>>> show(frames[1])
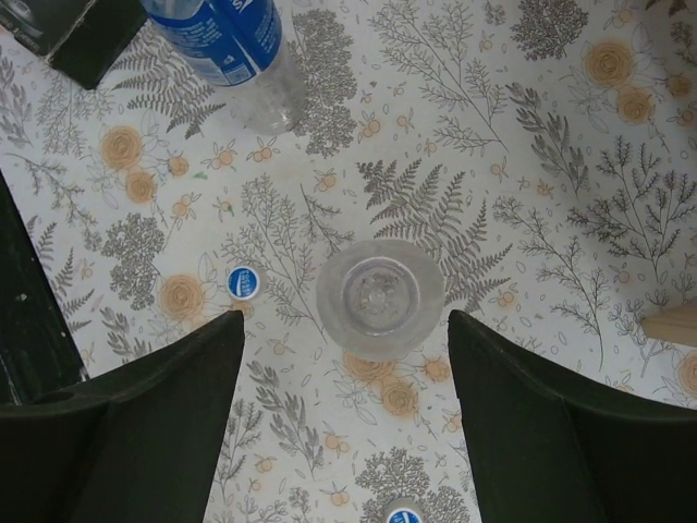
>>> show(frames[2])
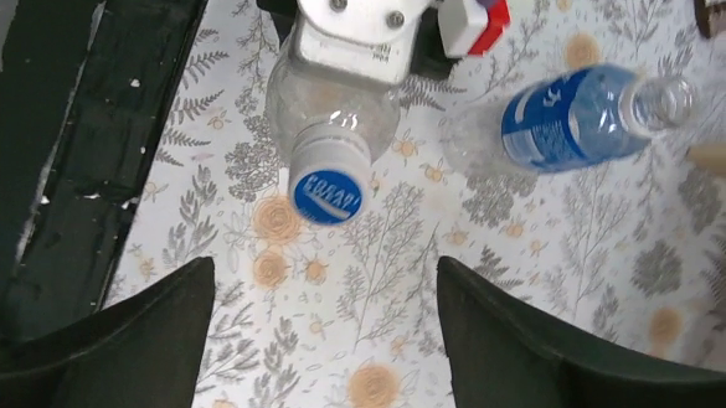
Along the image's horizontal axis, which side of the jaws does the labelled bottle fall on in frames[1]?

left

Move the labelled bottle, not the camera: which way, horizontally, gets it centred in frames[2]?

left

